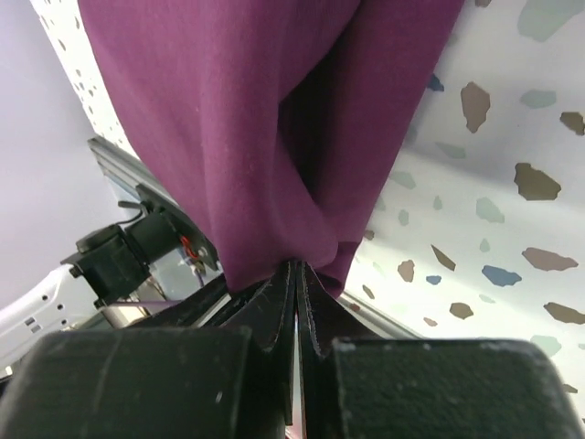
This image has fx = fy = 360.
> Any idea how far the point at (74, 219) is from the point at (162, 189) (cm)? Leave out the unit.
31.2
> Estimate how far from the lens the point at (485, 100) is. Answer in cm. Leave out the unit.
14.4
> Camera-wise, the point at (162, 189) or the point at (23, 283), which is closer?
point at (162, 189)
> What's the z-distance of the point at (222, 116) from the camera (cm)? Leave out the unit.
10.0
> Hey, which is nearer the camera, the point at (440, 234) or the point at (74, 219)?
point at (440, 234)
> Find the depth of the point at (214, 196). Answer in cm. Leave out the unit.
11.7
> What's the as-the-crow-flies distance from the point at (23, 283) to the point at (222, 116) (cm)? Leave out the unit.
78.2
